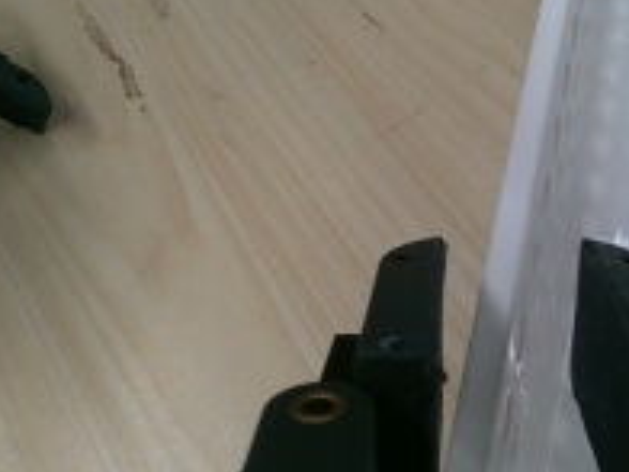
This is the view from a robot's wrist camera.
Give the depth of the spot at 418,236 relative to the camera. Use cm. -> It's roughly 20.0 cm from the lens.
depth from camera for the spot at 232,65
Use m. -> About 0.251 m from the camera.
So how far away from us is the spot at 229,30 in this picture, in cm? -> The depth is 26.0 cm.
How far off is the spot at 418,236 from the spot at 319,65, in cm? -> Straight line: 7.6 cm.
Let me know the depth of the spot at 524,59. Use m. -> I'd say 0.222 m.
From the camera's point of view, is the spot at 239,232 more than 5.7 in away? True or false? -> True
